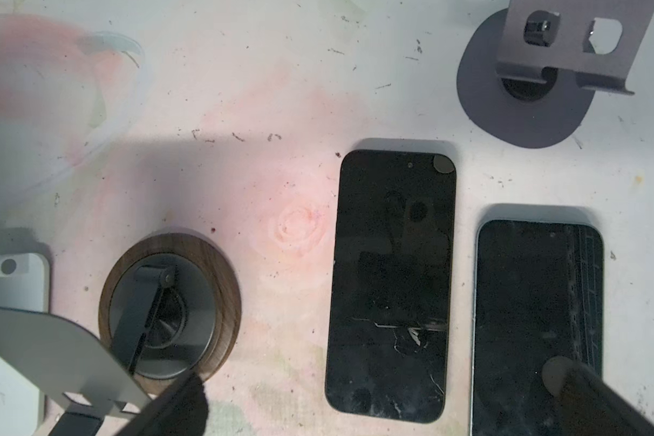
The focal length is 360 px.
<question>Let's figure out how wide the flat phone near x=387, y=287 is. (Unit: inches) Tell me briefly.</question>
<answer>About 2.8 in, judging by the image.</answer>
